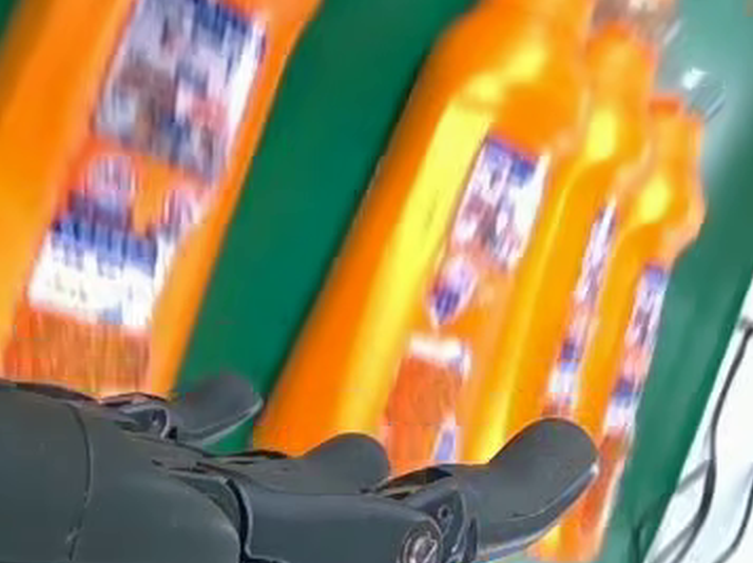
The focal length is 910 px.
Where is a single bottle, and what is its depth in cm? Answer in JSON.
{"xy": [112, 76], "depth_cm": 24.0}
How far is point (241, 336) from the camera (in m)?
0.366
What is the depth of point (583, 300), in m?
0.425
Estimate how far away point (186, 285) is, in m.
0.267
